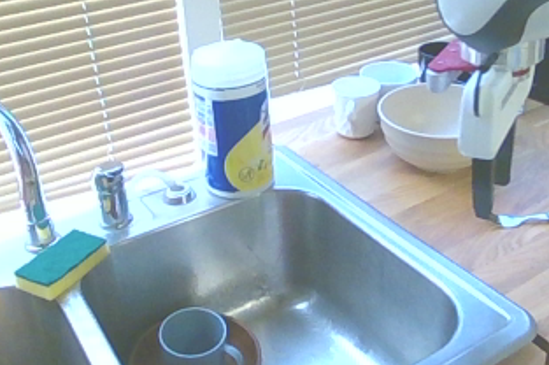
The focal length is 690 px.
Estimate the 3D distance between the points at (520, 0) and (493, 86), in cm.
15.4
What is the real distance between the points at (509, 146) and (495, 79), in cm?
16.5
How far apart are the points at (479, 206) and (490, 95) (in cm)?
15.6
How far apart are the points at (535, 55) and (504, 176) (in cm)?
18.9
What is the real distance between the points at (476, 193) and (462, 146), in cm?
9.2
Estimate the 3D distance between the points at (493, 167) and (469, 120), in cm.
8.3
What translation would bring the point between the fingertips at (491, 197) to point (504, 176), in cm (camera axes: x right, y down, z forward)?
2.4, -2.1, 2.7
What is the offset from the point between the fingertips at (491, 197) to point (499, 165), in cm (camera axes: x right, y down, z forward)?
1.7, -3.4, 2.6
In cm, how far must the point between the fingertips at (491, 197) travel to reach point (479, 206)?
5.1
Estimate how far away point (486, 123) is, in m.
0.677
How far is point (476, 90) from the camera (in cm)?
66.5
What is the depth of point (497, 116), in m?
0.679
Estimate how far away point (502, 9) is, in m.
0.554
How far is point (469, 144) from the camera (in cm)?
69.1
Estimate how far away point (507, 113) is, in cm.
72.9
